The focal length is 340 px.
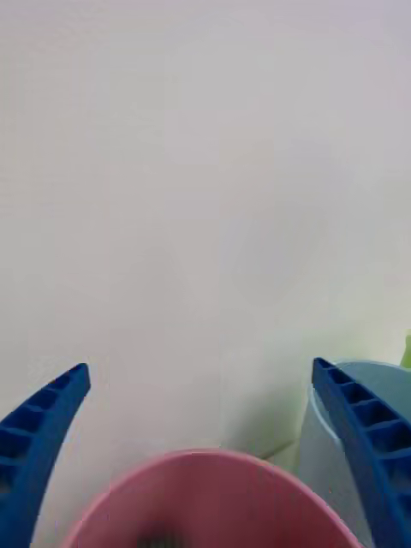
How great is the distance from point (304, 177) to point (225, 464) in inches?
9.95

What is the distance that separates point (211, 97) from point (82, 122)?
0.097 meters

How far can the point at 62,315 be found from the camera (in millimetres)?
238

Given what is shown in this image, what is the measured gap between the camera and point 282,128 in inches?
11.32

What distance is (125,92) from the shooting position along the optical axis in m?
0.215

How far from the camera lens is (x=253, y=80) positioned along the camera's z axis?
0.262 metres

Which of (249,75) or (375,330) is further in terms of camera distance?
(375,330)

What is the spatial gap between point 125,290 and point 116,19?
0.176 meters

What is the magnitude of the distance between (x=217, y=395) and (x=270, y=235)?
0.175 m

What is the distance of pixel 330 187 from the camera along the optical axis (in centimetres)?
33.8

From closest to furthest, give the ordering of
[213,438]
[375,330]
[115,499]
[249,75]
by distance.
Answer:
[115,499]
[249,75]
[213,438]
[375,330]

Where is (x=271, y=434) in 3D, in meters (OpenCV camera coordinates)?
(0.088, 0.209, 0.441)

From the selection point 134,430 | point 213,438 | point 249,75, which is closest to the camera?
point 249,75

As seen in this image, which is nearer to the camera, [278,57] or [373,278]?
[278,57]

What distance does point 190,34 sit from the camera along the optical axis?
0.227 metres

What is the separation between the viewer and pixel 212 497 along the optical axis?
25.0cm

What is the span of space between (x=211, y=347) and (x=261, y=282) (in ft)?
0.261

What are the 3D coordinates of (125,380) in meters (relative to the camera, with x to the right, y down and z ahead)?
(-0.066, 0.088, 0.283)

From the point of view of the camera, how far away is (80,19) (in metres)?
0.192

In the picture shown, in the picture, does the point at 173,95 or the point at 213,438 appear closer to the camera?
the point at 173,95

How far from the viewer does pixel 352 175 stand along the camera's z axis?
34.8 centimetres

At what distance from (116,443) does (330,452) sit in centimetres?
18.5

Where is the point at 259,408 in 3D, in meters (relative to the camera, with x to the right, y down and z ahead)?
(0.068, 0.161, 0.408)
